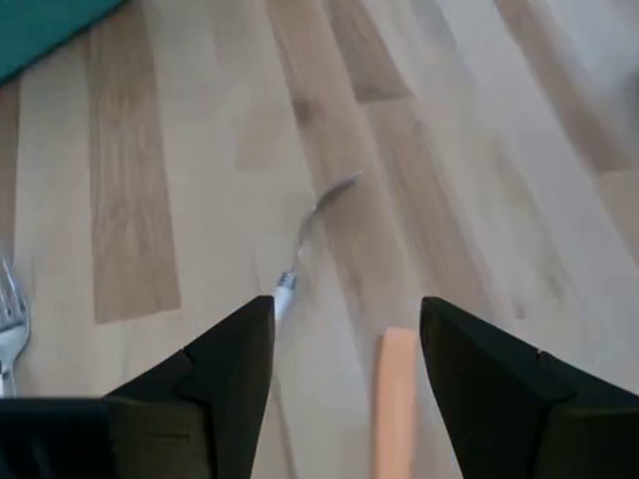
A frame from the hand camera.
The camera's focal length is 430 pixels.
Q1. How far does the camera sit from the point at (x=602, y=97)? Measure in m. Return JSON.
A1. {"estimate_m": 0.307}

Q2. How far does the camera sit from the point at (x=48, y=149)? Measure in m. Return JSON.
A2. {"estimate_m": 0.270}

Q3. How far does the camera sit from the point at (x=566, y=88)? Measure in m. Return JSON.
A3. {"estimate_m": 0.309}

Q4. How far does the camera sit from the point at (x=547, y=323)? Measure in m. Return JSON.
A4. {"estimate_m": 0.240}

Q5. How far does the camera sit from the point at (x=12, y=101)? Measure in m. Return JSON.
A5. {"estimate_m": 0.284}

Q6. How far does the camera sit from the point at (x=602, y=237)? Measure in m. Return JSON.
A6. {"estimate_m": 0.263}

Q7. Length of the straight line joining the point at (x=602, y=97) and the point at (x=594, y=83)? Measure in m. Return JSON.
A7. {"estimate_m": 0.014}

